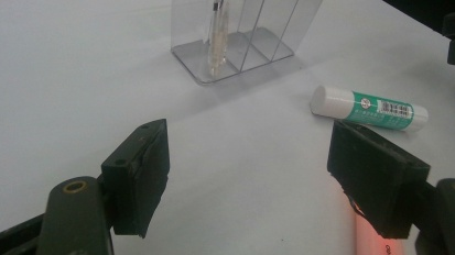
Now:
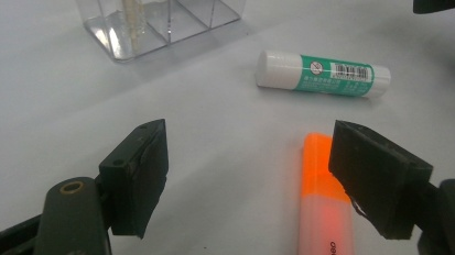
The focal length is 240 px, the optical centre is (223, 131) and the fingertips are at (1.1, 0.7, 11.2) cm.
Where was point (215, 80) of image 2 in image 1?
[278, 106]
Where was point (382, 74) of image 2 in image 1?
[421, 112]
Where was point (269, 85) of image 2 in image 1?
[323, 113]
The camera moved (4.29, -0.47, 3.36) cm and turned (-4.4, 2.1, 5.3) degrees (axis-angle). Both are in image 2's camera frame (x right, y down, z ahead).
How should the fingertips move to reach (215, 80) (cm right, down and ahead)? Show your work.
Same point in image 1: (278, 106)
Lens distortion: small
Without the rotation = (278, 106) rotated by (4.4, -2.1, -5.3) degrees = (266, 83)
Disparity in x = 266 − 215 = 51 px
Pixels from centre = 266 − 223 = 43 px
Depth = (focal length × move right − pixels from centre × move ahead) ÷ disparity = (240 × 4.29 − 43 × 3.36) ÷ 51 = (1029.6 − 144.48) ÷ 51 = 885.12 ÷ 51 = 17.4 cm
Right of the camera = (x − centre x) × depth ÷ focal length = (215 − 223) × 17.4 ÷ 240 = -0.6 cm
Down from the camera = (y − centre y) × depth ÷ focal length = (80 − 131) × 17.4 ÷ 240 = -3.7 cm
Offset = (right, down, depth) − fingertips = (-0.6, -3.7, 17.4) − (1.1, 0.7, 11.2) = (-1.7, -4.4, 6.2) cm
Between the fingers? no
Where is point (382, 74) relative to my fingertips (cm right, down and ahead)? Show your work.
Same point in image 1: (421, 112)
Lens distortion: small
Without the rotation = (421, 112) rotated by (4.4, -2.1, -5.3) degrees = (405, 77)
Disparity in x = 405 − 382 = 23 px
Pixels from centre = 405 − 223 = 182 px
Depth = (focal length × move right − pixels from centre × move ahead) ÷ disparity = (240 × 4.29 − 182 × 3.36) ÷ 23 = (1029.6 − 611.52) ÷ 23 = 418.08 ÷ 23 = 18.2 cm
Right of the camera ≈ 12.2 cm
Down from the camera ≈ -4.4 cm
Offset = (right, down, depth) − fingertips = (12.2, -4.4, 18.2) − (1.1, 0.7, 11.2) = (11.1, -5.1, 7.0) cm
Between the fingers? no
